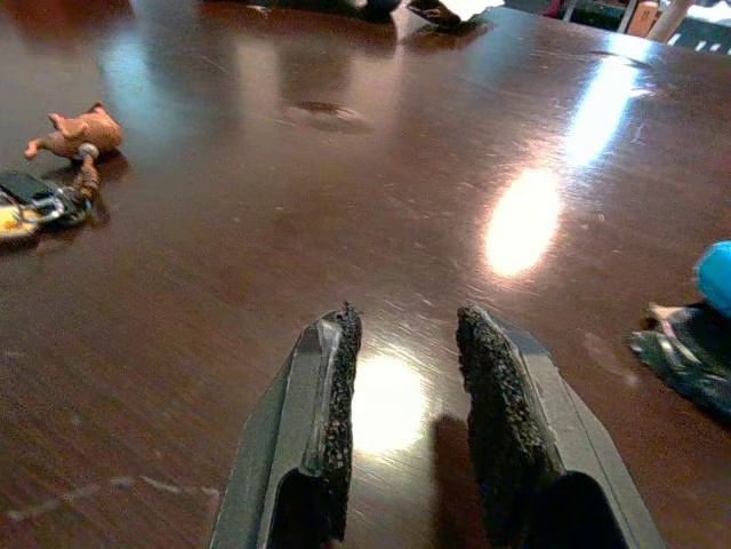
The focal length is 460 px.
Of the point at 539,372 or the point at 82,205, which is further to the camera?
the point at 82,205

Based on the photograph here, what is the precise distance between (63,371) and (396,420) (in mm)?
87

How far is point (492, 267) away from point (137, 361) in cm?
11.9

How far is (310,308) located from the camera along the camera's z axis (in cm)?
14.5

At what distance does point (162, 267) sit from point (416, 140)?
0.15m

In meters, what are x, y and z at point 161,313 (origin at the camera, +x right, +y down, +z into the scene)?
(-0.061, 0.013, 0.137)

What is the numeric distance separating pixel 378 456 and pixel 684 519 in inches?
2.84

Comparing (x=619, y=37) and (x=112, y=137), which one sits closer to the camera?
(x=112, y=137)

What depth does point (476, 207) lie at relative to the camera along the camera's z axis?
19.8 cm

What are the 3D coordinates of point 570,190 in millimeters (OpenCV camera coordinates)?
(97, -37, 218)

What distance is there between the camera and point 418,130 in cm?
25.1

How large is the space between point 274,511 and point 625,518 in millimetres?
47

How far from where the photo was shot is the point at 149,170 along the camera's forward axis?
0.632 ft

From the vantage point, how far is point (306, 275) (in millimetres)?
156

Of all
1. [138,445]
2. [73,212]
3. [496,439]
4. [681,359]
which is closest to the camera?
[496,439]

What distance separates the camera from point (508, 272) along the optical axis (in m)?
0.17

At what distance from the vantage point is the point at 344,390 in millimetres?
82

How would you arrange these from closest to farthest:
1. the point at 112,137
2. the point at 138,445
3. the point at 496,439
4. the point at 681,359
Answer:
the point at 496,439, the point at 138,445, the point at 681,359, the point at 112,137

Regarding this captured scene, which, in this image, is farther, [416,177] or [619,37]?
[619,37]

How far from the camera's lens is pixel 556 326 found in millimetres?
150

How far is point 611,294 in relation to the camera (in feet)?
0.54

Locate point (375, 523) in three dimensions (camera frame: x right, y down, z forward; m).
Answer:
(0.002, 0.055, 0.100)
